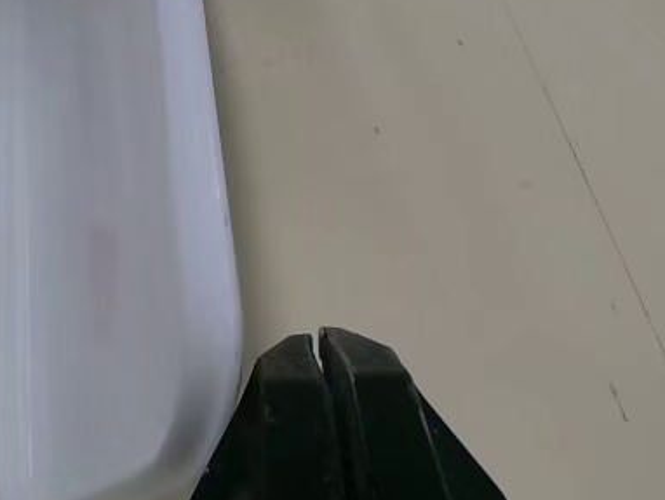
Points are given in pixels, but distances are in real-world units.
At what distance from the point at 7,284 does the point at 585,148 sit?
19.2cm

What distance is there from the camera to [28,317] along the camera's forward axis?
158 mm

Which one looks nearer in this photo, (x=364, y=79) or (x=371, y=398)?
(x=371, y=398)

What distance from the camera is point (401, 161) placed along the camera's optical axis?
0.223m

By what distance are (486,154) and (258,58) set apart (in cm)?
8.1

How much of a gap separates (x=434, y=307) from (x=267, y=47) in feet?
0.327

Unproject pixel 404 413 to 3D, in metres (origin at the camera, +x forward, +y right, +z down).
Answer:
(0.072, 0.007, 0.017)

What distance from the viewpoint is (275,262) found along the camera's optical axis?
0.627 ft

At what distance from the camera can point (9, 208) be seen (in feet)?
0.560

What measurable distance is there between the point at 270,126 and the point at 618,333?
0.123m

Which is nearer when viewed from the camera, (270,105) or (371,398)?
(371,398)

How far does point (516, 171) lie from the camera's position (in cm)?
23.5

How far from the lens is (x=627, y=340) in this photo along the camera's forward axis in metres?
0.218

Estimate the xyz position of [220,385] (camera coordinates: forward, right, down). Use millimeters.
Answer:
(77, -13, 15)

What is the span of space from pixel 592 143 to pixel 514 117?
0.096ft

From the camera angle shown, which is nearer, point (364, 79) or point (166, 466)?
point (166, 466)

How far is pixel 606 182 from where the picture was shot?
0.801 ft

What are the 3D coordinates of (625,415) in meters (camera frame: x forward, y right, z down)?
(0.206, 0.084, 0.048)

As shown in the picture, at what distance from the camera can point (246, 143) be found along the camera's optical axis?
207mm

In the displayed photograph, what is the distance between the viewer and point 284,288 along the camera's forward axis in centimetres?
18.9
